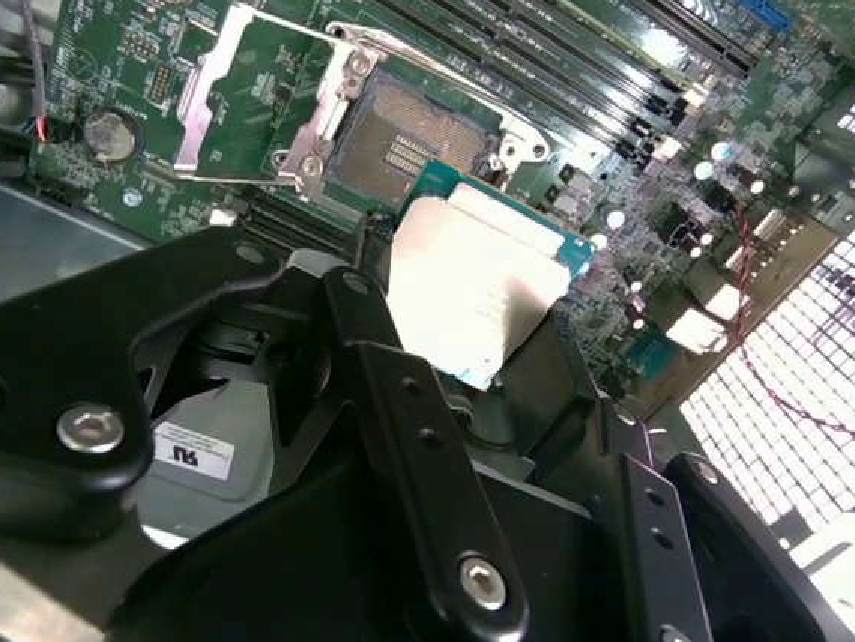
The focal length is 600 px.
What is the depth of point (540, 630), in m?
0.070
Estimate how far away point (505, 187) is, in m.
0.258
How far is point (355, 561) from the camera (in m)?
0.067
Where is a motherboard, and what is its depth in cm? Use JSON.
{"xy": [636, 105], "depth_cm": 24.1}
